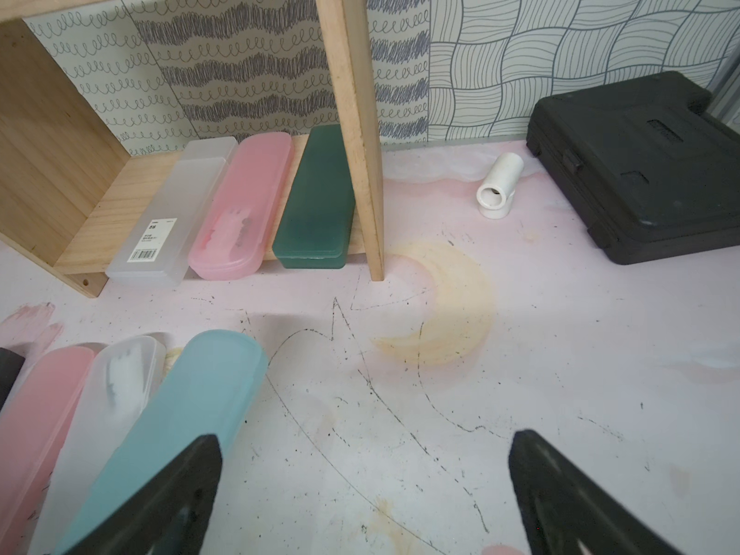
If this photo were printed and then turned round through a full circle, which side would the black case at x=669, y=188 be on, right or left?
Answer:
Right.
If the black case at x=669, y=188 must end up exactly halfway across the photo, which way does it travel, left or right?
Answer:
Left.
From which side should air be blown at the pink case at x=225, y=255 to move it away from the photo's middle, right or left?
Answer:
Right.
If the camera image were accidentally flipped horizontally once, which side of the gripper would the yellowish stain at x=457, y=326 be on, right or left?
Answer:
Left.
